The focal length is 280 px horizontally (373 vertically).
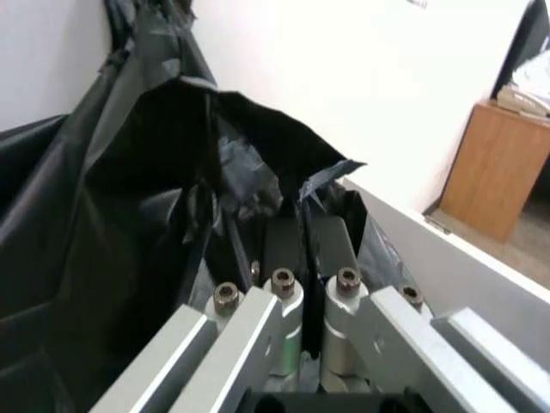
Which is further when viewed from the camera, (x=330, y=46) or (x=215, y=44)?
(x=330, y=46)

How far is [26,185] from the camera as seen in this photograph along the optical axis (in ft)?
0.503

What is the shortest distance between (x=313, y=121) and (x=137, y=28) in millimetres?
228

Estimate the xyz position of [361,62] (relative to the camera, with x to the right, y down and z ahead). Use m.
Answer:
(0.124, -0.156, 0.397)

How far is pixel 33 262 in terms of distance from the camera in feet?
0.507

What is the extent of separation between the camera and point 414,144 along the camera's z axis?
662mm

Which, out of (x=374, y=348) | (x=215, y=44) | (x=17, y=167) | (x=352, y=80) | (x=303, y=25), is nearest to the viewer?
(x=374, y=348)

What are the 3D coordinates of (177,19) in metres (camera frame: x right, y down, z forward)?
(-0.064, -0.094, 0.183)

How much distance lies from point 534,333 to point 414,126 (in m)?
0.365

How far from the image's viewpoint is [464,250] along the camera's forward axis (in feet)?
1.365

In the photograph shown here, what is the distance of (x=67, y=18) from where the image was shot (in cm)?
16.4

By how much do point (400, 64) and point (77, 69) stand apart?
1.579 ft

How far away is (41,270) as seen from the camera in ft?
0.515

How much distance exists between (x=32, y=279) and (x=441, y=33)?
2.379ft

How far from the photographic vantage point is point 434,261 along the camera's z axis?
454mm

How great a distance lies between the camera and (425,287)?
46.8 cm

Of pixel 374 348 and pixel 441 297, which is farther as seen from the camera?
pixel 441 297

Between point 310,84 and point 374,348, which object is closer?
point 374,348

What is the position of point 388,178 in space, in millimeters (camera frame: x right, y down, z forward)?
(248, -48, 603)

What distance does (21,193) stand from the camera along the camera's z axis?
15.3 centimetres

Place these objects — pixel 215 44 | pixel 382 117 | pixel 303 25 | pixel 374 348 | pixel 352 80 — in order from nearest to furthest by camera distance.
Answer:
1. pixel 374 348
2. pixel 215 44
3. pixel 303 25
4. pixel 352 80
5. pixel 382 117

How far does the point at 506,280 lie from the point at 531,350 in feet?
0.244

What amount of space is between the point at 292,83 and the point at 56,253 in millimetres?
246
